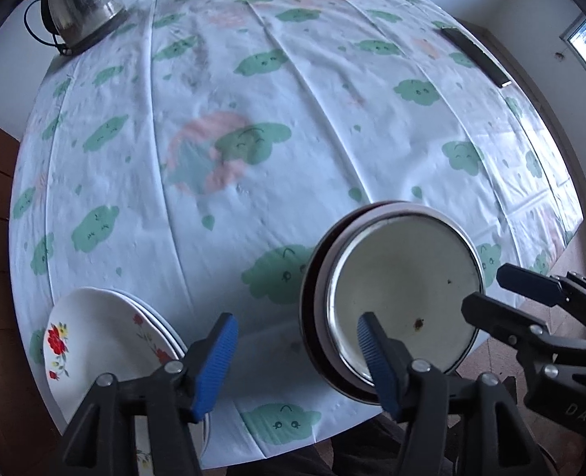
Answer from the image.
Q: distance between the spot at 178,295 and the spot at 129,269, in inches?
2.2 in.

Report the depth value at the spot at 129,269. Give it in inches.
7.4 in.

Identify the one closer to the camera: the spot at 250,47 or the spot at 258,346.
The spot at 258,346.

